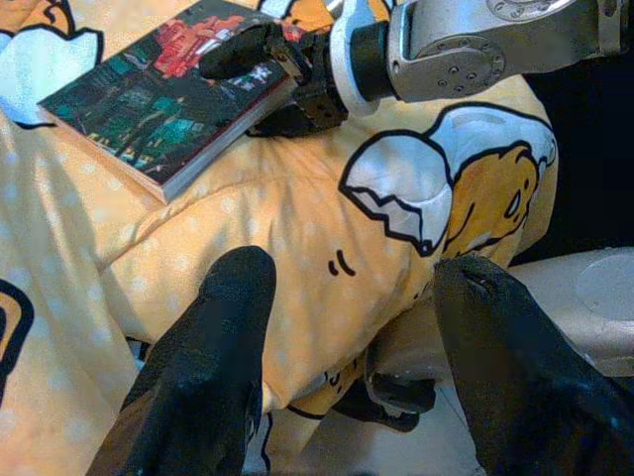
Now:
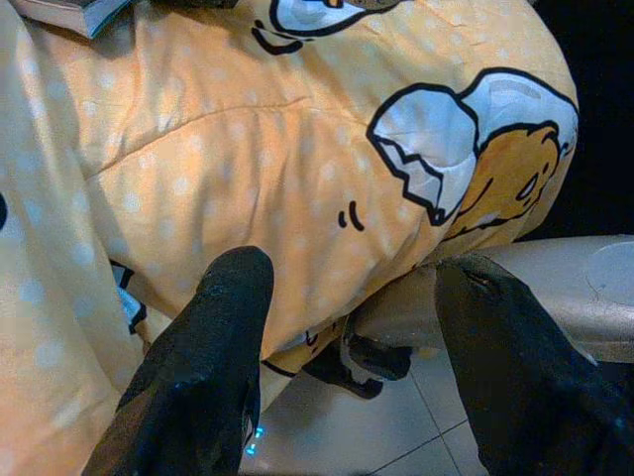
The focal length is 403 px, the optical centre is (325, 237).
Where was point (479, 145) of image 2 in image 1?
[453, 176]
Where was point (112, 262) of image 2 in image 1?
[128, 338]
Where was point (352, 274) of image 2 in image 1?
[352, 315]
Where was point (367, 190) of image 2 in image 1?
[350, 237]
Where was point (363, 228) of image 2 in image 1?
[354, 272]
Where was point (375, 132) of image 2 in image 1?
[348, 183]
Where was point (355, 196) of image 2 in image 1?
[340, 245]
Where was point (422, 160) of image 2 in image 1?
[398, 199]
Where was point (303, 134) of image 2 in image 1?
[284, 197]
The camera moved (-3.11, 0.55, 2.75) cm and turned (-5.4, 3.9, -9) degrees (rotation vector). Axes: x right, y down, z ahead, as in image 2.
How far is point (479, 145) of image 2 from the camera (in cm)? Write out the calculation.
In image 1: (453, 176)
Lens distortion: small
Corrected for the turn = (453, 176) rotated by (5.4, -3.9, 9) degrees = (436, 157)
Shift in x = 436 - 479 = -43 px
Pixels from centre = 436 - 325 = 111 px
Depth = (focal length · move right - pixels from centre · move ahead) / shift = (403 · (-3.11) - 111 · 2.75) / (-43) = (-1253.33 - 305.25) / (-43) = -1558.58 / (-43) = 36.2 cm
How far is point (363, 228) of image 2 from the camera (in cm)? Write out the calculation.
In image 1: (354, 272)
Lens distortion: small
Corrected for the turn = (354, 272) rotated by (5.4, -3.9, 9) degrees = (324, 236)
Shift in x = 324 - 363 = -39 px
Pixels from centre = 324 - 325 = -1 px
Depth = (focal length · move right - pixels from centre · move ahead) / shift = (403 · (-3.11) - (-1) · 2.75) / (-39) = (-1253.33 - (-2.75)) / (-39) = -1250.58 / (-39) = 32.1 cm
